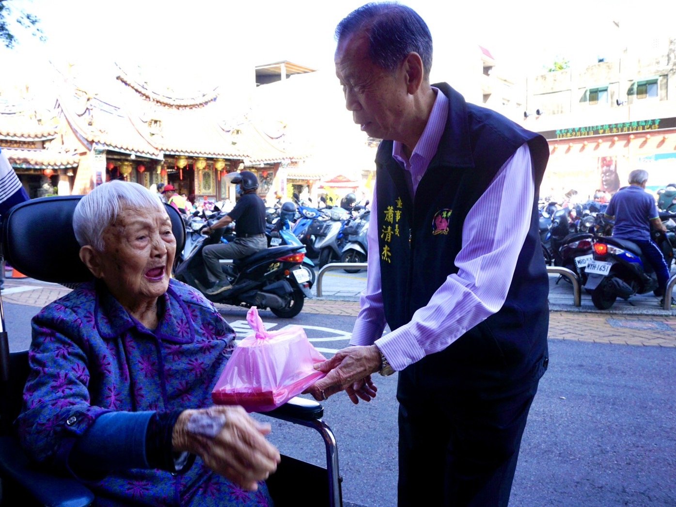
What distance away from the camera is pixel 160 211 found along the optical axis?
6.00 feet

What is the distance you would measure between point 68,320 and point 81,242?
0.27 metres

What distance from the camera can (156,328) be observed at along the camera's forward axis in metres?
1.82

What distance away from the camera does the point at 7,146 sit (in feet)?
62.3

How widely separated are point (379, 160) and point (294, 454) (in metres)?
2.09

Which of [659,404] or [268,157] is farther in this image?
[268,157]

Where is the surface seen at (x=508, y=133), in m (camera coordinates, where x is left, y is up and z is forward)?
(-0.42, 0.30, 1.45)

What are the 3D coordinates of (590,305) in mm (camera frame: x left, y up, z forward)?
(-3158, -645, 7355)

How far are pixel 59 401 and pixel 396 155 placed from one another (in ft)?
3.66

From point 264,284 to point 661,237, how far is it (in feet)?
16.6

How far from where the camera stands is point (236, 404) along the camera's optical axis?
151 centimetres

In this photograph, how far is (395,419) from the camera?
3738mm

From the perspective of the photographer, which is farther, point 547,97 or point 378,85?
point 547,97

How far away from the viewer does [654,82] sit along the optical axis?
35.3 m

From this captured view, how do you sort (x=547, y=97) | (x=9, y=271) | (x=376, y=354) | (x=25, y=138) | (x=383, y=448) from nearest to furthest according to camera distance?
(x=376, y=354) < (x=383, y=448) < (x=9, y=271) < (x=25, y=138) < (x=547, y=97)

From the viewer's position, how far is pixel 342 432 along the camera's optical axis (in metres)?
3.54

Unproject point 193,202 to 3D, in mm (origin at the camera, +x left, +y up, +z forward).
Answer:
(5450, 1904, 21788)

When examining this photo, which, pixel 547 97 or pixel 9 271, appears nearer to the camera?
pixel 9 271

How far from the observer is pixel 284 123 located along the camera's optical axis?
90.9 ft

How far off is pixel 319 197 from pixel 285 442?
24.9 metres

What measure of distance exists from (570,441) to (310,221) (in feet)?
29.3

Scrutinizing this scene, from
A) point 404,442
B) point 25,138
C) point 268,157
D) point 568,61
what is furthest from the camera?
point 568,61

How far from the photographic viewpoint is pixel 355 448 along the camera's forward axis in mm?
3310
